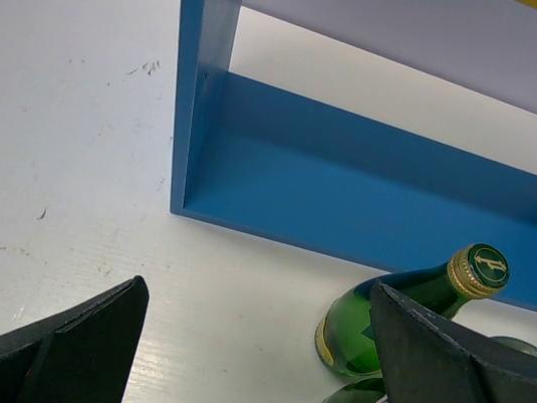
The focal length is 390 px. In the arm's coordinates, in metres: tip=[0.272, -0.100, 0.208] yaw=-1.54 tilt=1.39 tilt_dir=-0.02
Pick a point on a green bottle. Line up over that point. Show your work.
Green bottle: pixel (476, 273)
Where the gripper would land: (195, 378)
Error right in the picture ~ 0.115 m
Error up in the picture ~ 0.027 m
Picture right, in the arm's axes = (cos(yaw), sin(yaw)) = (cos(-1.54), sin(-1.54)) = (0.031, -1.000)
Picture up, in the arm's axes = (-sin(yaw), cos(yaw)) = (1.000, 0.031)
Move = error right * picture right + error up * picture up = 0.115 * (0.031, -1.000) + 0.027 * (1.000, 0.031) = (0.031, -0.114) m
Goal = tip + move = (0.272, -0.100) + (0.031, -0.114) = (0.303, -0.214) m
Distance to move = sqrt(0.031**2 + (-0.114)**2) = 0.118 m
Lined up already (within 0.02 m)? 0.118 >= 0.02, so no
